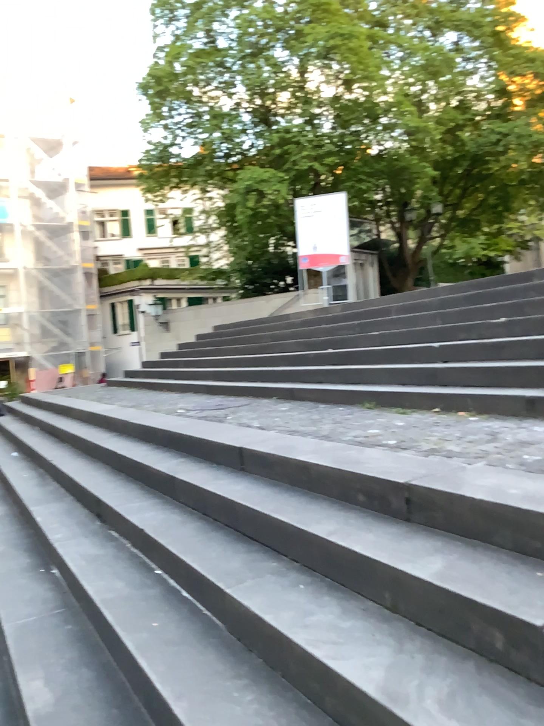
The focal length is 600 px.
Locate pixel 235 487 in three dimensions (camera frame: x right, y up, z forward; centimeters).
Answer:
(-18, -68, 305)

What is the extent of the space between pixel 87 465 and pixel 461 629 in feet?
12.5

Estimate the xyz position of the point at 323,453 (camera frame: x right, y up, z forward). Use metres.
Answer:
(0.25, -0.47, 2.84)

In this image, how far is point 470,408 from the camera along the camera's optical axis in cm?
385

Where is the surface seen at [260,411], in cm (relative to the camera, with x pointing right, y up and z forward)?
(-8, -44, 468)

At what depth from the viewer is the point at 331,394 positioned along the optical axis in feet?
16.3

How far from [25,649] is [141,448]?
2069 mm

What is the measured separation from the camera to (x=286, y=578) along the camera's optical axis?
2.12 metres

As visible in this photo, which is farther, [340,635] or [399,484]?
[399,484]

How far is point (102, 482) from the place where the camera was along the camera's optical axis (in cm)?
420

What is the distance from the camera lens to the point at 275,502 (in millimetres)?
2676

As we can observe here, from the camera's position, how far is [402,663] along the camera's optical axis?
1.50 m

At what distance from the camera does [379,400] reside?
453 cm

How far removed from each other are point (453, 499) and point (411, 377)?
9.26 feet

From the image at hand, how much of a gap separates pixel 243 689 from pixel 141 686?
0.47 m

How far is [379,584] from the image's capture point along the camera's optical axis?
184cm

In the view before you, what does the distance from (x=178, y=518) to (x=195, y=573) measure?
69cm

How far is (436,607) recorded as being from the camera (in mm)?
1624

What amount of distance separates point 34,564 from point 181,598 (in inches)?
58.3
